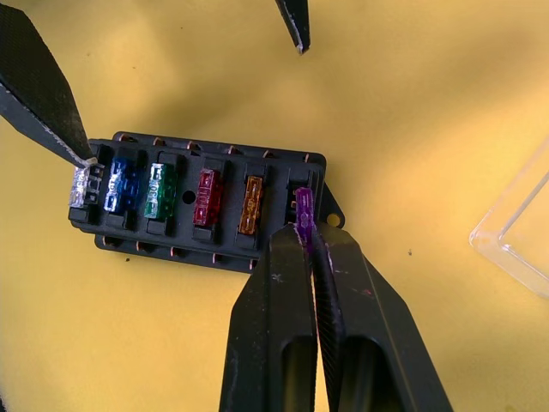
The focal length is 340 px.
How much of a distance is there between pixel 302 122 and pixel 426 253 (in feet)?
0.236

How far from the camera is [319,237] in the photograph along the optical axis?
0.087 metres

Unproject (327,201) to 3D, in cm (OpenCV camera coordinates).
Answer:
(2.1, 0.0, 13.1)

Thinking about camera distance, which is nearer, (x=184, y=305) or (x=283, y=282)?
(x=283, y=282)

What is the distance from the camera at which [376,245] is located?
13.1cm

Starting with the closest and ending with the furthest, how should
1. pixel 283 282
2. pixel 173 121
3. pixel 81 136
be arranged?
pixel 283 282
pixel 81 136
pixel 173 121

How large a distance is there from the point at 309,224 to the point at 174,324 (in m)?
0.077

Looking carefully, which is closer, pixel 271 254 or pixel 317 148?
pixel 271 254

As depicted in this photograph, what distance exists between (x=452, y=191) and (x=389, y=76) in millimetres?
53

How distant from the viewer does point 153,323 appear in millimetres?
139

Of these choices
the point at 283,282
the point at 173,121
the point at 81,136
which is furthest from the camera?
the point at 173,121

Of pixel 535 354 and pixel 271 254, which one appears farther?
pixel 535 354

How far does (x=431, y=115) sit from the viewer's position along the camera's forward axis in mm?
135

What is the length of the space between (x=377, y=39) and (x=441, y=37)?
2.6 cm

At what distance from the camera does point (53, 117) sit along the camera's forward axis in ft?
0.335

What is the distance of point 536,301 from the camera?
0.391 ft

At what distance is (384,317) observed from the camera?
2.44 inches

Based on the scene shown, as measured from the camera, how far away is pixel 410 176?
0.133 metres

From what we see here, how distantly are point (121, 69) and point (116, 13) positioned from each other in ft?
0.097

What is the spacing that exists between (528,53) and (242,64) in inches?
4.58

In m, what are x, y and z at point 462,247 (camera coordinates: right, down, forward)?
(0.071, 0.017, 0.126)

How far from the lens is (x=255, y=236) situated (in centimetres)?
11.8

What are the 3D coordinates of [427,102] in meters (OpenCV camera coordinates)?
(0.062, -0.040, 0.136)
